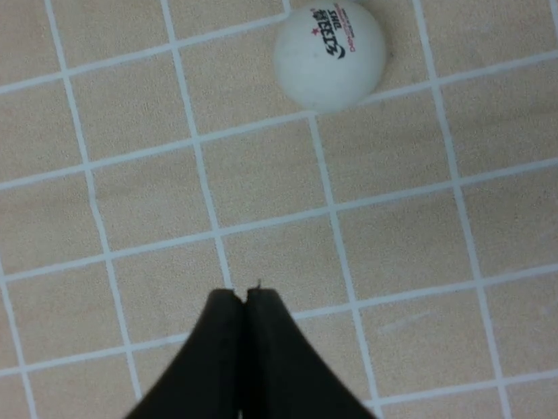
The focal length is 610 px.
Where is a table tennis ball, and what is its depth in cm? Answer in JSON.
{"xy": [331, 47], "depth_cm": 20.0}
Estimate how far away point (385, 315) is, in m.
0.240
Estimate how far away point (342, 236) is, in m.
0.240
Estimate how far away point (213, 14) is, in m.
0.243
